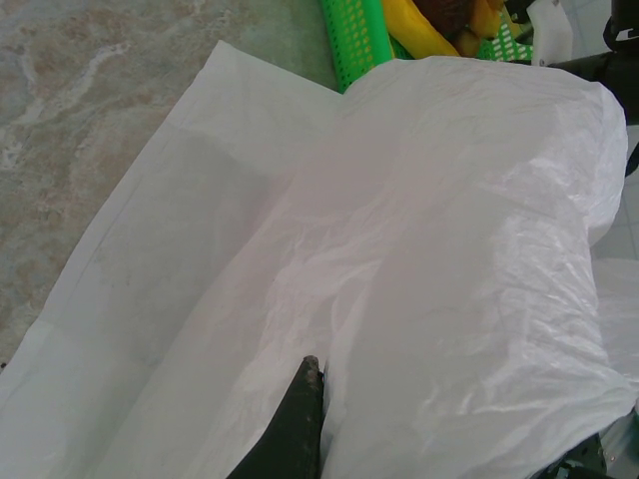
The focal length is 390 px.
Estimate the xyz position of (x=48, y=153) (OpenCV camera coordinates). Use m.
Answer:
(-0.171, -0.056, 0.245)

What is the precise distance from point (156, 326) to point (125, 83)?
172 mm

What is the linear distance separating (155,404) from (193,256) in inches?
3.97

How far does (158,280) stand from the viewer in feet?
0.889

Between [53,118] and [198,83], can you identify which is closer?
[53,118]

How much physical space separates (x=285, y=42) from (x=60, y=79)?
183mm

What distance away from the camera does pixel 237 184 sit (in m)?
0.309

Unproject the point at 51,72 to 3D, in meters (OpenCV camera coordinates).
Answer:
(-0.173, -0.110, 0.251)

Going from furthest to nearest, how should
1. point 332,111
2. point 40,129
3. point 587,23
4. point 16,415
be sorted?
point 587,23
point 332,111
point 40,129
point 16,415

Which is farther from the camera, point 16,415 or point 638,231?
point 638,231

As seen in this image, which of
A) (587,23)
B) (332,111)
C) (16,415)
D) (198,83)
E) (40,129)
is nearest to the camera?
(16,415)

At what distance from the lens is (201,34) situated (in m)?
0.307

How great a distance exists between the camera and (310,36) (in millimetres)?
362

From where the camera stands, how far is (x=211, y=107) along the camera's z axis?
30.5cm

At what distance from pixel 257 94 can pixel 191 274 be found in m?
0.159

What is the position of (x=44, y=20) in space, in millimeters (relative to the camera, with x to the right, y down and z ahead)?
(-178, -144, 252)

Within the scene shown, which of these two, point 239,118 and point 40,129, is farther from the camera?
point 239,118

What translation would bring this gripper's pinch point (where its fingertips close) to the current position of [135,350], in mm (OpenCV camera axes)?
(-123, 40, 163)

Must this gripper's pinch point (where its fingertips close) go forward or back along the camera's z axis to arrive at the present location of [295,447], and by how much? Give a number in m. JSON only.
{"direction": "back", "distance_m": 0.039}

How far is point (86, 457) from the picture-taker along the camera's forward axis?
0.780 feet

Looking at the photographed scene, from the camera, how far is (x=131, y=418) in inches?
9.84

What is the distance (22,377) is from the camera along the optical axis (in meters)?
0.226

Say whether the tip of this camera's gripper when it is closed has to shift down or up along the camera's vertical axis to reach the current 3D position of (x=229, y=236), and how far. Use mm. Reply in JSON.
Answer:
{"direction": "up", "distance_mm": 37}

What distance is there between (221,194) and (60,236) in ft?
0.360

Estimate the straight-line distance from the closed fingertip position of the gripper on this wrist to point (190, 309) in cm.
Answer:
20.7

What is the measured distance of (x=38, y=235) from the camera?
0.238 metres

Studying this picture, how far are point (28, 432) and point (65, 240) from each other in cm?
11.3
